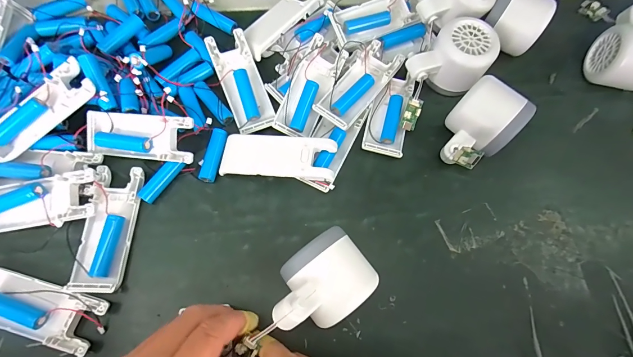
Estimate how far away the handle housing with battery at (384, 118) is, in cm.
32.4
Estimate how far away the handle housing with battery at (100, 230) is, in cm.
27.5
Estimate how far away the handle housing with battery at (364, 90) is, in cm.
32.4
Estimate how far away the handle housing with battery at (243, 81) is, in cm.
31.7
